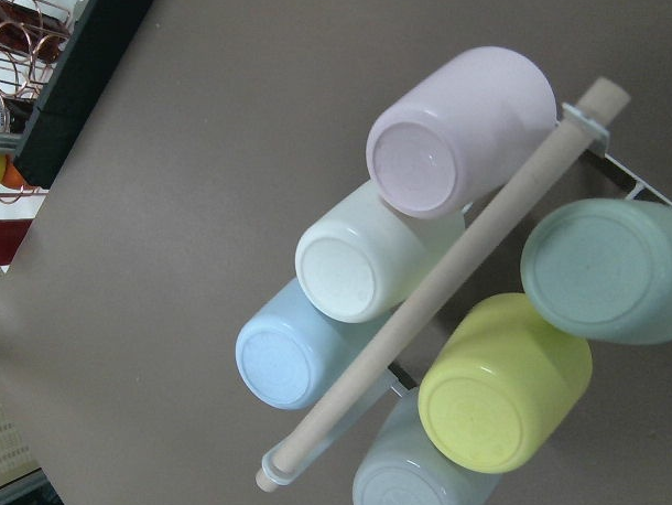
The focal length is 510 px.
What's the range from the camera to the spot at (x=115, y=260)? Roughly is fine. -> 22 in
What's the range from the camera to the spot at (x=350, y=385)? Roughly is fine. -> 9 in
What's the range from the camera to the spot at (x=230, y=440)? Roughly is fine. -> 20 in
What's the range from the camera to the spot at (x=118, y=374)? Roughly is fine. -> 23 in
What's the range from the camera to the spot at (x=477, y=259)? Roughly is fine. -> 8 in
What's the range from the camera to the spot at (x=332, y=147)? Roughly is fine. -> 17 in
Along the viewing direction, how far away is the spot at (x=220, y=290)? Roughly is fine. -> 20 in
